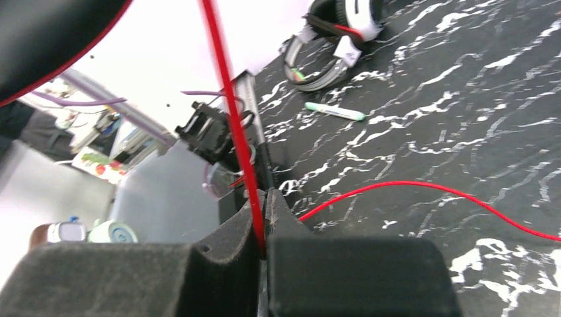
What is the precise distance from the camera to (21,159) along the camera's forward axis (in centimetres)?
202.6

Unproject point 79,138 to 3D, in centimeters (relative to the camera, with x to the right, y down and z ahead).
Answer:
(-88.8, -10.2, 124.8)

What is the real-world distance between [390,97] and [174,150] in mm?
576

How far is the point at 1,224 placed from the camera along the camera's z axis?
68.77 inches

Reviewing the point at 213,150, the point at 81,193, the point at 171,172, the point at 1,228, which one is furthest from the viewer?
the point at 81,193

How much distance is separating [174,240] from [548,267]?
1.819 ft

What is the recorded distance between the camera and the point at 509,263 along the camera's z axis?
0.829 ft

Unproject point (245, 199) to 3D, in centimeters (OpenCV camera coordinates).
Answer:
(-6.3, 6.7, 50.7)

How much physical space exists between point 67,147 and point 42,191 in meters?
1.10

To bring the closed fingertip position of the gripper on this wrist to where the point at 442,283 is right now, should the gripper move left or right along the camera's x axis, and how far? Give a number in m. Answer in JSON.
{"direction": "right", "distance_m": 0.026}

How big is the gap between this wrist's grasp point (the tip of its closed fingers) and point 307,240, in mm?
115

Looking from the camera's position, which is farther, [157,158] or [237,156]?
[157,158]

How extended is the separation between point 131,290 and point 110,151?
1.26 meters

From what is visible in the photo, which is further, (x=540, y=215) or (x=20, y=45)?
(x=540, y=215)

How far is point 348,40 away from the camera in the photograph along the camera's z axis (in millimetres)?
473

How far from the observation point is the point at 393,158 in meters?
0.37

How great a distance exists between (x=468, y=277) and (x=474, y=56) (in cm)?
28.5

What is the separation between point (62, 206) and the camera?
2.08 metres

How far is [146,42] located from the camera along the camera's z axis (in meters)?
0.66

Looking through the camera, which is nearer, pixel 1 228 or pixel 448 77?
pixel 448 77

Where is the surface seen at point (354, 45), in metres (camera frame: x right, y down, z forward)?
(0.125, -0.197, 0.482)

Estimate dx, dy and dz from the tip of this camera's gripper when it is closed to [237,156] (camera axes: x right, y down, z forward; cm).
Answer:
(-6.9, -2.7, 35.5)

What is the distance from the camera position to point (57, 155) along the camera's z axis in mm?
1272

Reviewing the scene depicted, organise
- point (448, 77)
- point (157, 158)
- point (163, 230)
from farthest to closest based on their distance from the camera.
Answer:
point (157, 158) > point (163, 230) > point (448, 77)

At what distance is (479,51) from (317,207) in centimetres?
30.1

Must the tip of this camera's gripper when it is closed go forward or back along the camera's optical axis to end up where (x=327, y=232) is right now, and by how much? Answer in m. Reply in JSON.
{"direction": "forward", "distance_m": 0.227}

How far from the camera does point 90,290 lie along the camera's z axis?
3.0 centimetres
